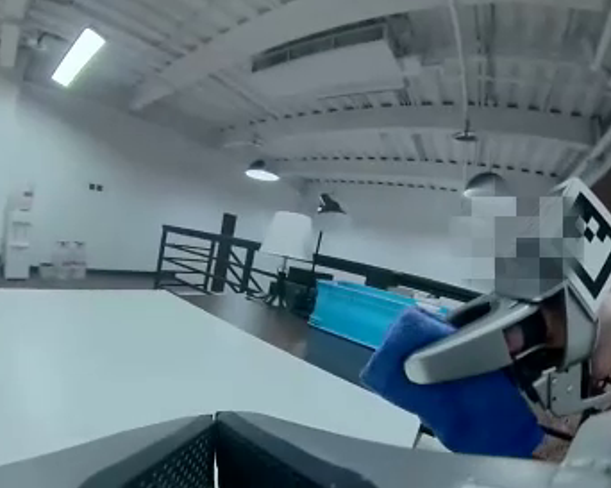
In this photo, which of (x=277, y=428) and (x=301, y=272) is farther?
(x=301, y=272)

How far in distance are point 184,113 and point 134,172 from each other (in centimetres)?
134.0

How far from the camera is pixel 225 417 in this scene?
3.55 inches

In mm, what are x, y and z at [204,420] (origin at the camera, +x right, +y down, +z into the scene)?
(-35, 69, 87)

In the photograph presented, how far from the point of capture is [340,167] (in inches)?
206.88

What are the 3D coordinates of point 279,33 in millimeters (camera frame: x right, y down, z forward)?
(-96, -1757, 2005)

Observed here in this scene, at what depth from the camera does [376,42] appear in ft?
6.388

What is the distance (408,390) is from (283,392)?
0.857 feet

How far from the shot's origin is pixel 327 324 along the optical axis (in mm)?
856

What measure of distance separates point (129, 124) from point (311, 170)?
11.244 ft

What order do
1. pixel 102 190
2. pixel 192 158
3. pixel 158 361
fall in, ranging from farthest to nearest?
1. pixel 192 158
2. pixel 102 190
3. pixel 158 361

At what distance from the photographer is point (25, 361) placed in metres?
0.213

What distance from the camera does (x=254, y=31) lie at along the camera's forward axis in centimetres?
208.9

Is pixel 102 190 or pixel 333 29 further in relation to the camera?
pixel 102 190

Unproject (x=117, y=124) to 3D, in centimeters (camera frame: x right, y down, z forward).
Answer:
(-262.8, -188.9, 317.2)

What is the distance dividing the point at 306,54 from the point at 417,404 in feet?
9.075

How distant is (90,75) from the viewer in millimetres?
2605

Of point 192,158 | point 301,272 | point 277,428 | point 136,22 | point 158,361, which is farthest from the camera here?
point 192,158

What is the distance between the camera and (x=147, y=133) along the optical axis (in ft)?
11.787

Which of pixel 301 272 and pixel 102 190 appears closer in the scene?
pixel 301 272

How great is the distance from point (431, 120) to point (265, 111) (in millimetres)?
2258

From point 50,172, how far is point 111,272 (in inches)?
68.31

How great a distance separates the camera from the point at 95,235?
307.3 centimetres
